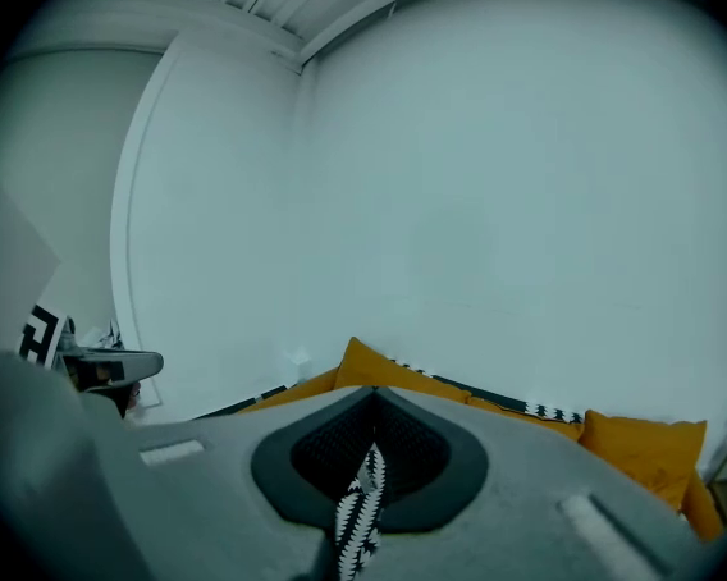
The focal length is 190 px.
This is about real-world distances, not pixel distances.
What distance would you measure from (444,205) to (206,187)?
1243 millimetres

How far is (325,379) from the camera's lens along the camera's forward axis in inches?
34.40

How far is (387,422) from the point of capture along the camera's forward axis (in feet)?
0.295

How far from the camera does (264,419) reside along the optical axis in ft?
0.220

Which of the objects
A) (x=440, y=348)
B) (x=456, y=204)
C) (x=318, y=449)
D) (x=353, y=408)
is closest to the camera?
(x=318, y=449)

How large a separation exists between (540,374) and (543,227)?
0.475 m

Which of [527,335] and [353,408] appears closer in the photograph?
[353,408]

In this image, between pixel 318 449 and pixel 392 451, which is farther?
pixel 392 451

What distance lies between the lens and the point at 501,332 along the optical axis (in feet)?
1.819

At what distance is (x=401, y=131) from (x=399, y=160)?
15.0 centimetres

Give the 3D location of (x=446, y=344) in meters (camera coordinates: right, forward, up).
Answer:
(0.313, 0.686, -0.209)

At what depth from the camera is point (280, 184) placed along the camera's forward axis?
1199mm

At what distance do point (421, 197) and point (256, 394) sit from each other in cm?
162.3

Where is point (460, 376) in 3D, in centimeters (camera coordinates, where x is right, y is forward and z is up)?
(36.6, 65.4, -33.3)

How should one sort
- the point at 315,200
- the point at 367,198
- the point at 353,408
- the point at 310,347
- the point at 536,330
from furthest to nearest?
1. the point at 310,347
2. the point at 315,200
3. the point at 367,198
4. the point at 536,330
5. the point at 353,408

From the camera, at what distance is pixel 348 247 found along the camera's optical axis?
95.9cm

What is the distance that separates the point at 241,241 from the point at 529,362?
152.5 centimetres

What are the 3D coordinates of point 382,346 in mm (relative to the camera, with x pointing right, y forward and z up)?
(85, 883, -260)

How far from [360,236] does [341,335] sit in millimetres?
545

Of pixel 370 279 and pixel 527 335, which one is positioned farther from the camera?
pixel 370 279

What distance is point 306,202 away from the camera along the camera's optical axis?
1.155m

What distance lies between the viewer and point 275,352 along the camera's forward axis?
135.0cm

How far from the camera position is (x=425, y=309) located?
731 mm
